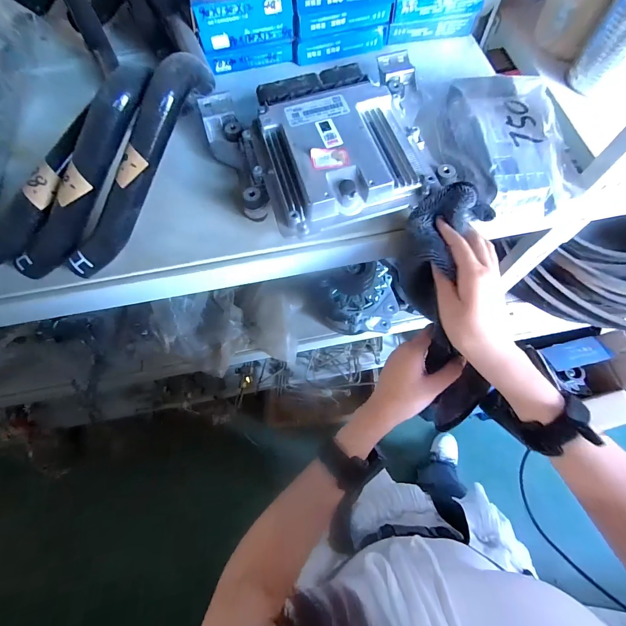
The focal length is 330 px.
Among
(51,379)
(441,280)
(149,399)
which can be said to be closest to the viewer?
(441,280)

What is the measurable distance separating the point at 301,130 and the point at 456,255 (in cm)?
21.2

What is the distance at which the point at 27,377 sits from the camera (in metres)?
0.694

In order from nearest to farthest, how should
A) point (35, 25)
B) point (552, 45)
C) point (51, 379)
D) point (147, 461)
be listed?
point (552, 45), point (35, 25), point (51, 379), point (147, 461)

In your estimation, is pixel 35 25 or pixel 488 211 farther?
pixel 35 25

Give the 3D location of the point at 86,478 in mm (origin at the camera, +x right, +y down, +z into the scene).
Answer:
(-952, 696, 1458)

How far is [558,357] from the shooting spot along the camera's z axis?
1.183 metres

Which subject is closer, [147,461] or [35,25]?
[35,25]

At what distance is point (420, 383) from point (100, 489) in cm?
169.1

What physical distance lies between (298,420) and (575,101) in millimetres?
1130

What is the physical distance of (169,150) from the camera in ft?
1.292

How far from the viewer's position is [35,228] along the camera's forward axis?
347mm

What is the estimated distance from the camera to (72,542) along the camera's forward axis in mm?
1427

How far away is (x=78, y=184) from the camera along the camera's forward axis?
0.329 m

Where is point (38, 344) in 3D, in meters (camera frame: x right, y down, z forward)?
(-0.501, 0.055, 0.627)

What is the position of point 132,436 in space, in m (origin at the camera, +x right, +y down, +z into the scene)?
(-0.841, 0.575, 1.601)

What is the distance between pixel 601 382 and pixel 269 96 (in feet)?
4.702

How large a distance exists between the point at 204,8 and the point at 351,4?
19.0cm

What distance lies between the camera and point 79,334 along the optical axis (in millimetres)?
687

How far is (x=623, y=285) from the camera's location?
58.4 centimetres

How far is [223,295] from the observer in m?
0.676

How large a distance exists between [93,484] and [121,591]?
479mm

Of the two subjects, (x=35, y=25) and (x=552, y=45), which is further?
(x=35, y=25)
